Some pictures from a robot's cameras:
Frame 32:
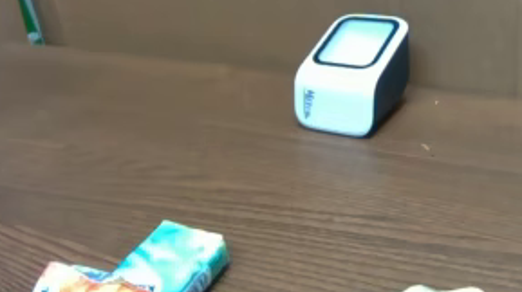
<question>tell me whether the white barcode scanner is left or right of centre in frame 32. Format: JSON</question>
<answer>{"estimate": "right"}</answer>
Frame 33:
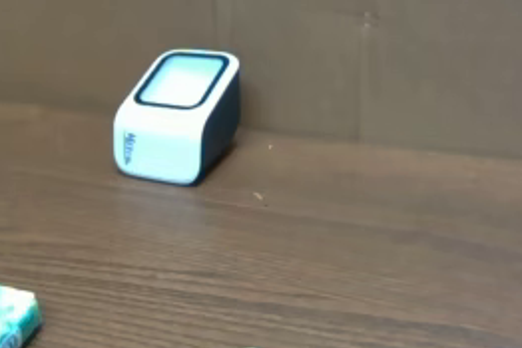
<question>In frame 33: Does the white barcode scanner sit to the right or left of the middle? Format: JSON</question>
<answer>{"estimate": "left"}</answer>
